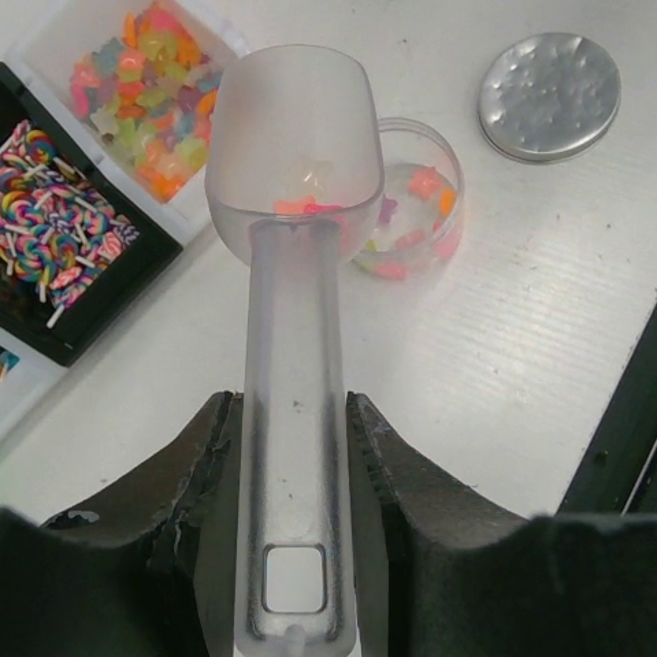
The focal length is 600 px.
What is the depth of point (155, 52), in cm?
43.7
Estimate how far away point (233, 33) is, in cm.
36.5
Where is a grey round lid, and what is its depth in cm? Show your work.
Position in the image: (549, 99)
Endpoints: (479, 97), (619, 97)
Size in pixels = 619 − 479 = 140 px
True size ≈ 8.2 cm
Depth = focal length × true size / size in pixels = 600 × 8.2 / 140 = 35.1 cm
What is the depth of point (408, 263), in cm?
38.3
